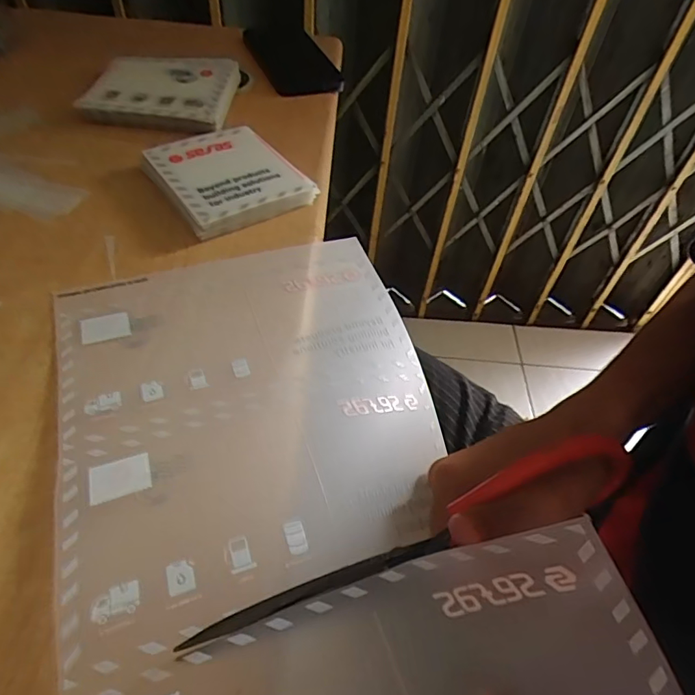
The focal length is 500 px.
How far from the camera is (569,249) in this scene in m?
1.232

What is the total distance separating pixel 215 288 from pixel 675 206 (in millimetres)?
1161

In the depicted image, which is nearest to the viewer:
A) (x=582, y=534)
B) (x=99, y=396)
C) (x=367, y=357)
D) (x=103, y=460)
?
(x=582, y=534)

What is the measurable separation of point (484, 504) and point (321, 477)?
8.1cm

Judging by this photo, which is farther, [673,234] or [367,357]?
[673,234]

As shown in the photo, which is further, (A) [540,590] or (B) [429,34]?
(B) [429,34]

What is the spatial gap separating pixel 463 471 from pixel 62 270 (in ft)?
0.947

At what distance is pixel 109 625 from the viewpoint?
196 millimetres

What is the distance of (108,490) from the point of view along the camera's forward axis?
0.239m

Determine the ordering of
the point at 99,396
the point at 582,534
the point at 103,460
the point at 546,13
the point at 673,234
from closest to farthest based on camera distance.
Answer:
the point at 582,534, the point at 103,460, the point at 99,396, the point at 546,13, the point at 673,234

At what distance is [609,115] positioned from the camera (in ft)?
3.163

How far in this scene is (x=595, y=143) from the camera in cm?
101.1

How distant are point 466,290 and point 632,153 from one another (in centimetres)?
48.7

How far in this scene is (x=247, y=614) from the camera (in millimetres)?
197

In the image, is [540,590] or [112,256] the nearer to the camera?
[540,590]

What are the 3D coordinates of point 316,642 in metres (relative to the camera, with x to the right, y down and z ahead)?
(-0.012, 0.116, 0.196)

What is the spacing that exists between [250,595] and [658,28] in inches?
42.74

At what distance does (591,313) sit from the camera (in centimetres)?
138.7

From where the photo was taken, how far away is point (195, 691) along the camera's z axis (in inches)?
7.21

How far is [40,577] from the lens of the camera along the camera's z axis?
8.70 inches

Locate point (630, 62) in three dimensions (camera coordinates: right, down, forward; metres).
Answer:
(0.511, -0.515, 0.903)

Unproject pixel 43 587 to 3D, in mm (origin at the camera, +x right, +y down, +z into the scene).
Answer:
(-133, 105, 218)

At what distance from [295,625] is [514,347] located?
1.227 meters
